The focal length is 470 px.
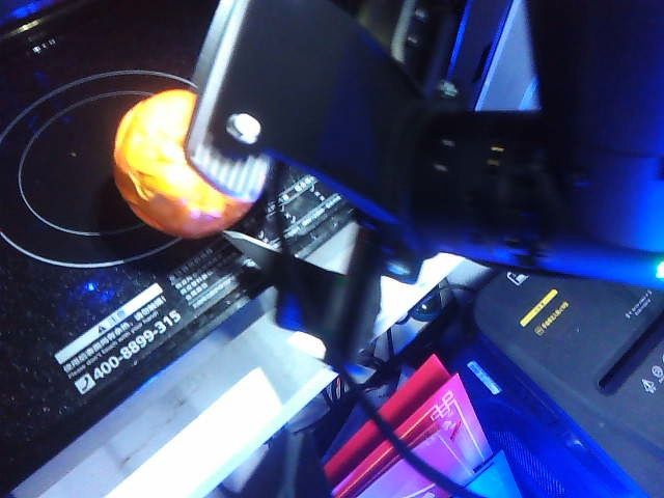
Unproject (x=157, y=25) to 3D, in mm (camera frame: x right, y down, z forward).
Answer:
(-142, -174, 367)

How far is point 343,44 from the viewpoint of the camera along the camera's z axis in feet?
0.48

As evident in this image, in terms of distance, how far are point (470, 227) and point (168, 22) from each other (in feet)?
1.06

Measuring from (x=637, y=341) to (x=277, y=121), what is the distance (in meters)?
0.57

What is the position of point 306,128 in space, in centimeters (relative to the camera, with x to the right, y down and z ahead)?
(-1.0, -3.7, 14.1)

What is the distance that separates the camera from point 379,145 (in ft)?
0.54

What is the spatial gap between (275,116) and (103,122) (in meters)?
0.24

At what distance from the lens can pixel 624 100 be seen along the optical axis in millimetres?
97

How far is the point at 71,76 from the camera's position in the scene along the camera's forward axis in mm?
343

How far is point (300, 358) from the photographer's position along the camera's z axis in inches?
11.56

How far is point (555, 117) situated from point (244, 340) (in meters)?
0.23

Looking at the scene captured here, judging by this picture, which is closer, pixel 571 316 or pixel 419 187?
pixel 419 187

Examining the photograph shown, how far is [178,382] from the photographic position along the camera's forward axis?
26.8cm

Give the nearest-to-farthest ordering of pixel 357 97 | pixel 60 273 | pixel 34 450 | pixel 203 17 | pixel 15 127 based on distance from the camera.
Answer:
pixel 357 97 < pixel 34 450 < pixel 60 273 < pixel 15 127 < pixel 203 17

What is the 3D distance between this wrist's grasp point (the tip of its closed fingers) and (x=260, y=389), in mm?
198

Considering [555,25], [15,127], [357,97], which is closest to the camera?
[555,25]

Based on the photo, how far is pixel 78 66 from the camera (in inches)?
13.66

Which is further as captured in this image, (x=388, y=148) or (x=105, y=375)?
(x=105, y=375)

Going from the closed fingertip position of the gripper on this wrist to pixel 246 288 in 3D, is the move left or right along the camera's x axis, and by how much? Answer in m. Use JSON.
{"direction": "left", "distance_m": 0.045}

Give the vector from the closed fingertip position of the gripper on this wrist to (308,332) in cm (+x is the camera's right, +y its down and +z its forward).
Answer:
(-0.4, -0.5, 9.4)

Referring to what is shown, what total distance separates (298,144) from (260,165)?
1.3cm

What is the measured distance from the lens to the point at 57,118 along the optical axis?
1.063ft

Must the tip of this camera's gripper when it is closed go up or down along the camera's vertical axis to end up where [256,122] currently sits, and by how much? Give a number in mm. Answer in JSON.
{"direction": "up", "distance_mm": 73}

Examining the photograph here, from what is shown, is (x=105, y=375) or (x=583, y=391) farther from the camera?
(x=583, y=391)

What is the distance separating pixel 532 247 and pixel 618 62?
67mm

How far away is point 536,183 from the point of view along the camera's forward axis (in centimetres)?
14.1

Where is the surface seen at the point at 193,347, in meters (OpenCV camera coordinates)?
(-0.080, 0.052, 0.255)
